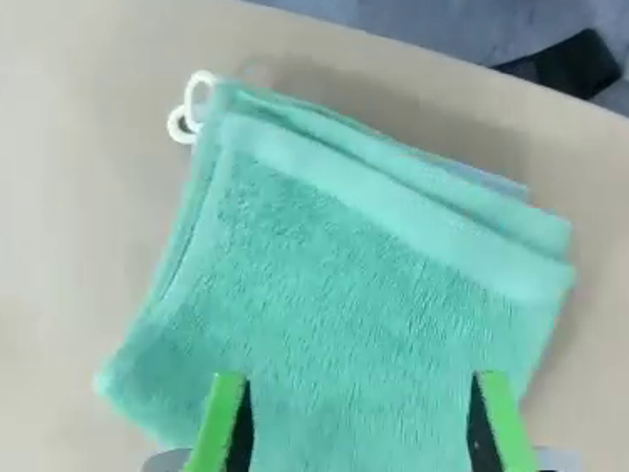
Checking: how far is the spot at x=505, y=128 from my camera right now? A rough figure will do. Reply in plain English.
In this image, the depth of the spot at x=505, y=128 is roughly 11 in.
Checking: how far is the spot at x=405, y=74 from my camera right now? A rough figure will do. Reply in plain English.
In this image, the depth of the spot at x=405, y=74 is roughly 11 in.
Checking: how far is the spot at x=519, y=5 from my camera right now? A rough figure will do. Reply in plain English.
In this image, the depth of the spot at x=519, y=5 is roughly 42 in.
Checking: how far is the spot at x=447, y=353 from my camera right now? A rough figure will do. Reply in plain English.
In this image, the depth of the spot at x=447, y=353 is roughly 10 in.
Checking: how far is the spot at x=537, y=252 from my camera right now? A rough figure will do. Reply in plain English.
In this image, the depth of the spot at x=537, y=252 is roughly 9 in.
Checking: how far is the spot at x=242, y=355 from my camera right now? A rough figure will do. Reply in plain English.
In this image, the depth of the spot at x=242, y=355 is roughly 11 in.
